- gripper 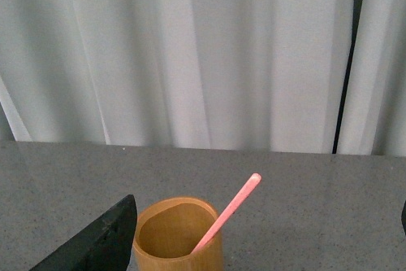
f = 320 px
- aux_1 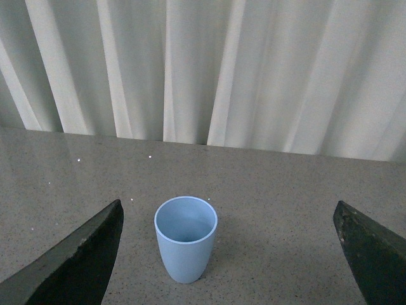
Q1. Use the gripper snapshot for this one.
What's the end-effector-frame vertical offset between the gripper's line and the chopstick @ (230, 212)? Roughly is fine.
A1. 113 millimeters down

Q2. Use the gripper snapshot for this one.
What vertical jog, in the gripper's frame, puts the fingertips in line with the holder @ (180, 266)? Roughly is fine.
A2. 159 millimeters down

